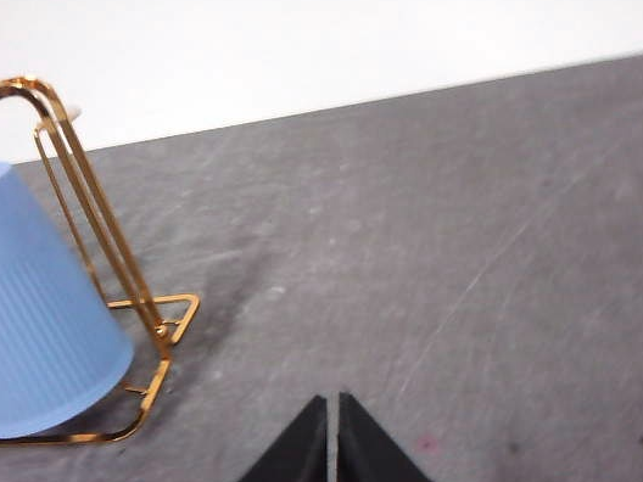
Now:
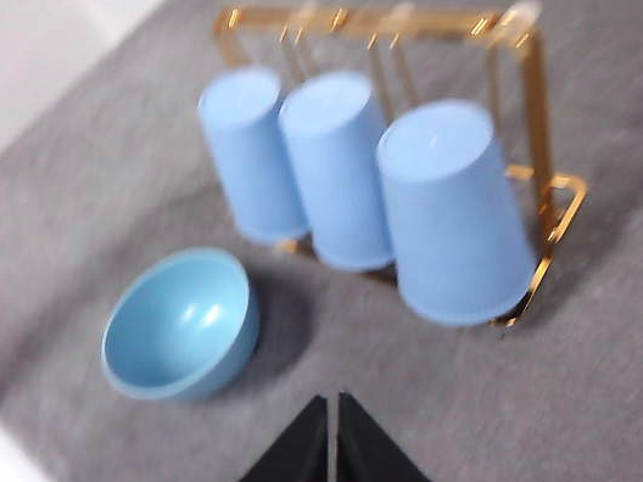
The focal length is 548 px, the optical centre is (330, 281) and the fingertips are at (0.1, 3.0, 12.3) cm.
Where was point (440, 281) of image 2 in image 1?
[6, 370]
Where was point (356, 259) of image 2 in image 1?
out of view
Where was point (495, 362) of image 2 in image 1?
out of view
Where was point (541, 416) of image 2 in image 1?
out of view
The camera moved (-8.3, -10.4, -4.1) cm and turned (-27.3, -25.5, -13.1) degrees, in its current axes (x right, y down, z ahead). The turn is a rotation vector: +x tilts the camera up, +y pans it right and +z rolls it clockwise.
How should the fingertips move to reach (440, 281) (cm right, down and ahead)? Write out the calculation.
Same point in image 1: (6, 370)
Lens distortion: small
Corrected for the turn = (6, 370) rotated by (27.3, 25.5, 13.1) degrees = (292, 62)
Parallax in y = 62 − 281 = -219 px
Pixels from centre = 62 − 281 = -219 px
Depth = (focal length × move down − pixels from centre × move ahead) ÷ parallax = (548 × (-10.4) − (-219) × (-4.1)) ÷ (-219) = (-5699.2 − 897.9) ÷ (-219) = -6597.1 ÷ (-219) = 30.1 cm
Right of the camera = (x − centre x) × depth ÷ focal length = (440 − 330) × 30.1 ÷ 548 = 6.0 cm
Down from the camera = (y − centre y) × depth ÷ focal length = (281 − 281) × 30.1 ÷ 548 = 0.0 cm
From the fingertips = (right, down, depth) − fingertips = (6.0, 0.0, 30.1) − (0.1, 3.0, 12.3) = (5.9, -3.0, 17.8) cm
Would the fingertips close on that exact spot? no
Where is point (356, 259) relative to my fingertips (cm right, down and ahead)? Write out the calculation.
Same point in image 1: out of view, so can't triangulate
Depth ≈ 37.0 cm
Right of the camera = (x − centre x) × depth ÷ focal length = (356 − 330) × 37.0 ÷ 548 = 1.8 cm
Down from the camera = (y − centre y) × depth ÷ focal length = (259 − 281) × 37.0 ÷ 548 = -1.5 cm
From the fingertips = (right, down, depth) − fingertips = (1.8, -1.5, 37.0) − (0.1, 3.0, 12.3) = (1.7, -4.5, 24.7) cm
Would the fingertips close on that exact spot? no
